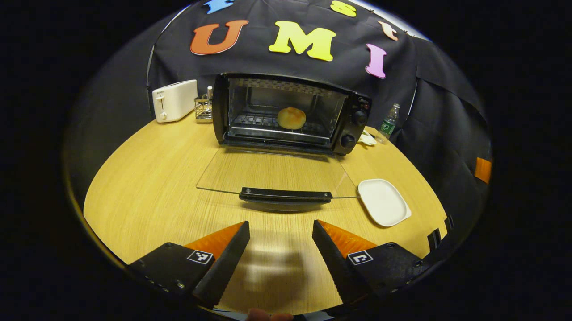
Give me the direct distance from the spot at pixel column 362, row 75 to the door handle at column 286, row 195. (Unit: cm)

My estimate is 81.8cm.

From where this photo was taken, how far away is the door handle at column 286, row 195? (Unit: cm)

The door handle at column 286, row 195 sits about 18.3cm away.

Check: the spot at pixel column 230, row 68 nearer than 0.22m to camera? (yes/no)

no

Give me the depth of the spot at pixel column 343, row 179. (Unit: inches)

It's about 10.7in away.

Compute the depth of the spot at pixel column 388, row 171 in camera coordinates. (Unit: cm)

It's about 32.2cm away.

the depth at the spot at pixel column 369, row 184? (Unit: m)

Approximately 0.265m.

